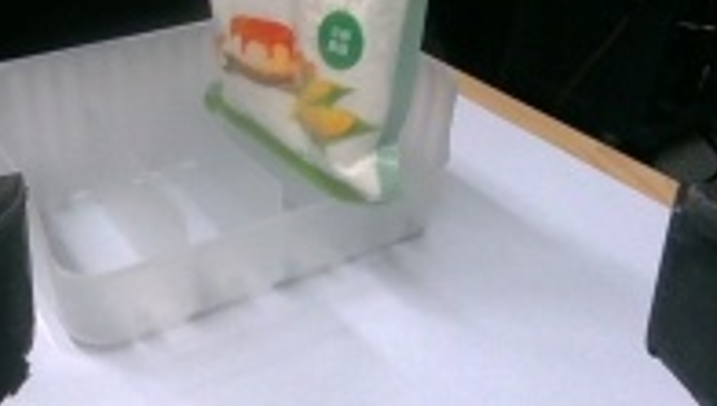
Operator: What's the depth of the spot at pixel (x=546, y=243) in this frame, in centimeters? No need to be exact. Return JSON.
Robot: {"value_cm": 47}
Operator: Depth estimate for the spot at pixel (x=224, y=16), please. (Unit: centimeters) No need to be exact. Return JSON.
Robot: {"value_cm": 39}
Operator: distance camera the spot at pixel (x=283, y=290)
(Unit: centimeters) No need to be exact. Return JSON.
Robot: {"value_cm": 41}
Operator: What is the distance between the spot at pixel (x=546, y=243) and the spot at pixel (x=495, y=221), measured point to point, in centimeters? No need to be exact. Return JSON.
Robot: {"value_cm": 3}
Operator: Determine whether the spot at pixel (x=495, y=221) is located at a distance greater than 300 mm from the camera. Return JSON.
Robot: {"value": true}
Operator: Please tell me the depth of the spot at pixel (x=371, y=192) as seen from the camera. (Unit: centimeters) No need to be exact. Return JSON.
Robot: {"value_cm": 37}
